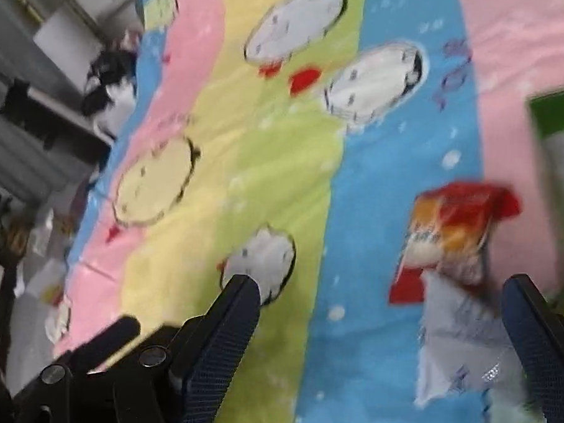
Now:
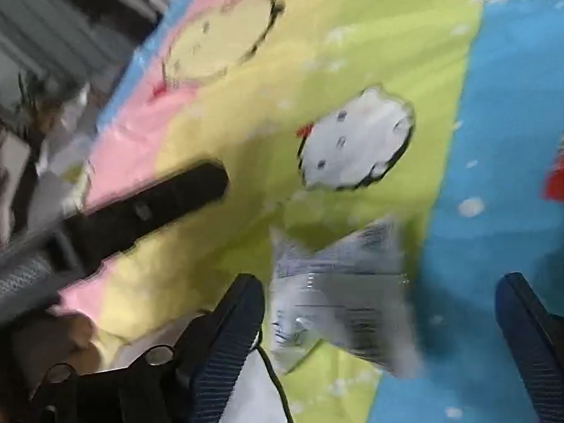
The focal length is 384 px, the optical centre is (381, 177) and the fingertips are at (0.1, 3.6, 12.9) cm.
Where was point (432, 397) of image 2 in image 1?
out of view
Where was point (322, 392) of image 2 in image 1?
out of view
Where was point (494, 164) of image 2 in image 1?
[351, 279]
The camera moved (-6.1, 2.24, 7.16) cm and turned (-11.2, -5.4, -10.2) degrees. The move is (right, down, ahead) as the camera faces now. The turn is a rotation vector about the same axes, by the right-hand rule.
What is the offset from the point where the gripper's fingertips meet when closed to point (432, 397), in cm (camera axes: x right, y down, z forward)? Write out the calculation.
Same point in image 1: out of view, so can't triangulate
Depth by eye ~ 14.2 cm
Right of the camera ~ 2.1 cm
Down from the camera ~ 9.3 cm
Offset = (right, down, depth) - fingertips = (2.1, 9.3, 14.2) - (0.1, 3.6, 12.9) = (2.0, 5.7, 1.3) cm
Would closing now pinch that exact spot? no
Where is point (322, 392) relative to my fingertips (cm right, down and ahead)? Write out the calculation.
Same point in image 1: out of view, so can't triangulate
Depth by eye ~ 15.9 cm
Right of the camera ~ -2.8 cm
Down from the camera ~ 10.1 cm
Offset = (right, down, depth) - fingertips = (-2.8, 10.1, 15.9) - (0.1, 3.6, 12.9) = (-2.9, 6.5, 3.0) cm
Would closing now pinch that exact spot? no
